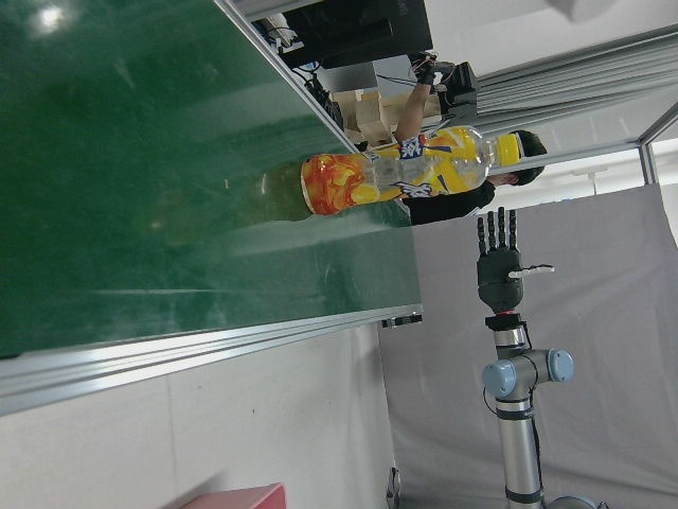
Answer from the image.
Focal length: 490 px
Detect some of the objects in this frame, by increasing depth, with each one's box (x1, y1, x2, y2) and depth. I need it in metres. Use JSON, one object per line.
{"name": "yellow plastic bottle", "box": [301, 126, 521, 215], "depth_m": 0.505}
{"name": "black monitor", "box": [282, 0, 432, 69], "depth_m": 1.147}

